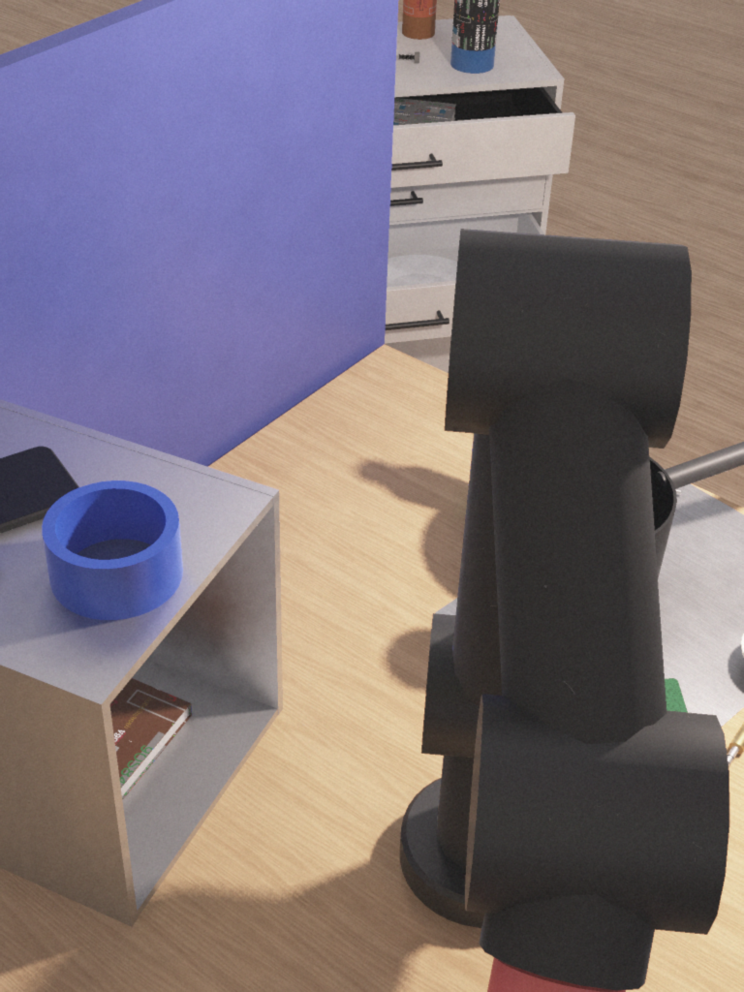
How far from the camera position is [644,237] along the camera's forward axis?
326.8cm

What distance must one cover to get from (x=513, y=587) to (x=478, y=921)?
19.88 inches

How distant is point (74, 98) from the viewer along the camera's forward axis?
115.3 cm

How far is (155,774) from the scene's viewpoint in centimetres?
117.9

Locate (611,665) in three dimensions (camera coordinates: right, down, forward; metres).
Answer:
(0.107, 0.076, 0.634)

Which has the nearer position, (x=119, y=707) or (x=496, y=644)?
(x=496, y=644)

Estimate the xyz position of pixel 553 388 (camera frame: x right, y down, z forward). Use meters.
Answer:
(0.084, -0.050, 0.657)

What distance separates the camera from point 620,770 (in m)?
0.617

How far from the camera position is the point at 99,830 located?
1014 mm

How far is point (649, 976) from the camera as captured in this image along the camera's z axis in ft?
3.469

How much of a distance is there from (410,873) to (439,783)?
8.2 centimetres

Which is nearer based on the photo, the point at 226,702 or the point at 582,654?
the point at 582,654

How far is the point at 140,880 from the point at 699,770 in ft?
1.991

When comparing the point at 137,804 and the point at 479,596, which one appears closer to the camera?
the point at 479,596

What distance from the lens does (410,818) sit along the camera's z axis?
112.0 cm

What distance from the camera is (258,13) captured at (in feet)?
4.226

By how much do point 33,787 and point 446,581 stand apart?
49.8cm
